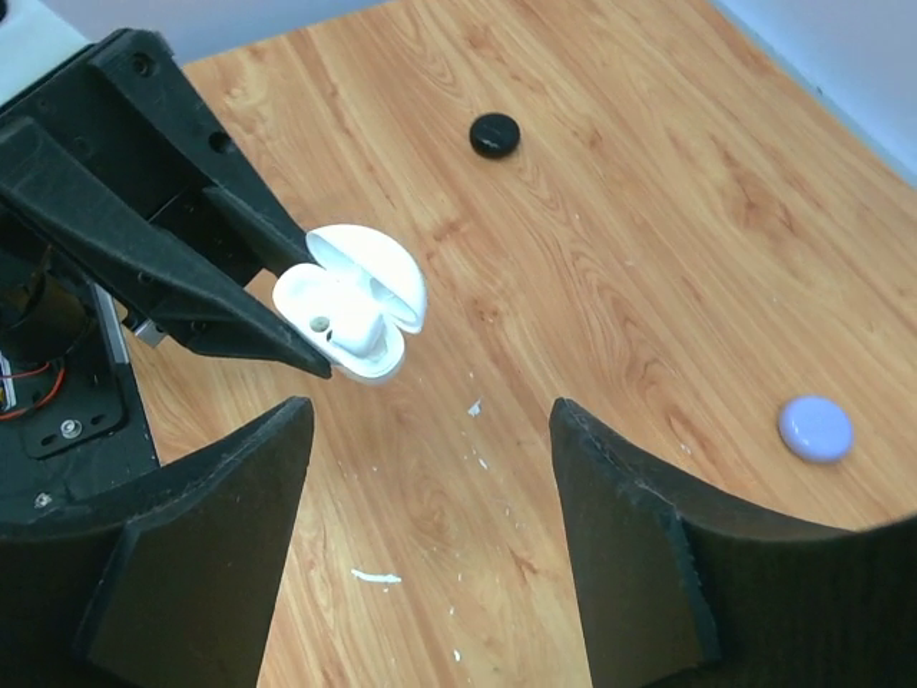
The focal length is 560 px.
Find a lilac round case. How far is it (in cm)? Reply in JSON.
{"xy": [814, 430], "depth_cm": 40.3}
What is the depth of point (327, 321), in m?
0.180
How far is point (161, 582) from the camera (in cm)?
7.3
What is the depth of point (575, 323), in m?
0.460
